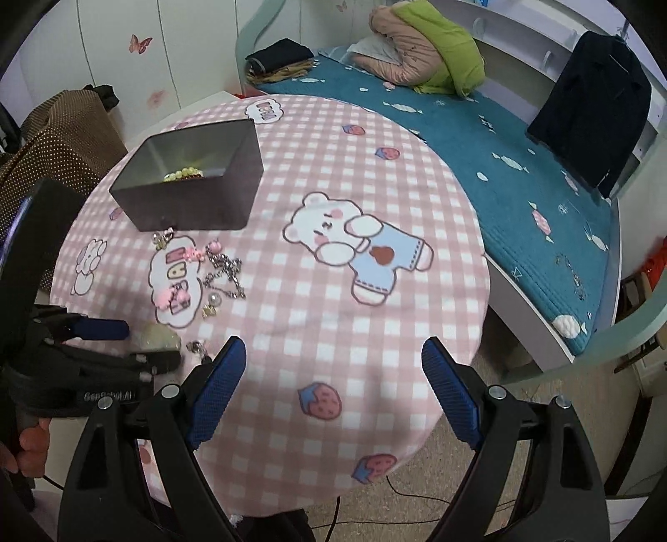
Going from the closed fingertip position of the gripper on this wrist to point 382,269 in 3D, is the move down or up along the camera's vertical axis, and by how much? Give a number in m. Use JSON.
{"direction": "up", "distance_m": 0.037}

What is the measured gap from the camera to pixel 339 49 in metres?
1.16

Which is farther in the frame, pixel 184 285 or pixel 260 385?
pixel 184 285

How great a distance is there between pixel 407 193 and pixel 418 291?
0.11m

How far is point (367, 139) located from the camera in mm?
304

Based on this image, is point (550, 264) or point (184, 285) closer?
point (184, 285)

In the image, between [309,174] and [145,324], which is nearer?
[145,324]

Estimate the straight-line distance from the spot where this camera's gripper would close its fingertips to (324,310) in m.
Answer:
0.07

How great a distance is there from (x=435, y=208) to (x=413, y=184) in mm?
39

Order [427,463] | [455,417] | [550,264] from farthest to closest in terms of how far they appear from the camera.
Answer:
[427,463] → [550,264] → [455,417]

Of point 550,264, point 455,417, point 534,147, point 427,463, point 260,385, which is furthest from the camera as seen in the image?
point 534,147

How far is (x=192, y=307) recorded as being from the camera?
7.56 inches

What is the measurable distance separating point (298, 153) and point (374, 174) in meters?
0.10

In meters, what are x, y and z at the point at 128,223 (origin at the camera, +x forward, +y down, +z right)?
(0.236, -0.058, -0.249)

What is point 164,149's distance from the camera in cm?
23.2

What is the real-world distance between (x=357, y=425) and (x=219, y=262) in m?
0.17

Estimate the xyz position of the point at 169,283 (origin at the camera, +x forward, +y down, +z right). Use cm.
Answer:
(20.1, 1.1, -14.9)

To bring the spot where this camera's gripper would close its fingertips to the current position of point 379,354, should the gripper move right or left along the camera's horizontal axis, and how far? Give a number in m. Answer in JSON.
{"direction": "right", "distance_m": 0.033}

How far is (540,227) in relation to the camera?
60.3 cm

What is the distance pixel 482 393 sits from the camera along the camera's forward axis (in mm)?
69

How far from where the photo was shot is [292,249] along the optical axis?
0.22 metres

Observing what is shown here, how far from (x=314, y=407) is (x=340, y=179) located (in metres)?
0.22

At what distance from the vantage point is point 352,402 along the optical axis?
16.2 cm

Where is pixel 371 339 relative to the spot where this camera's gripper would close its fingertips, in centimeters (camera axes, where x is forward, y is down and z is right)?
(5.6, 1.4, 2.7)

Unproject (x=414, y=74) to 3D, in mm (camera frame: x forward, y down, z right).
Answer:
(932, -949, 395)

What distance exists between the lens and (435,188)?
10.35 inches

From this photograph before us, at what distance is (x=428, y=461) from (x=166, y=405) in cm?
94.6
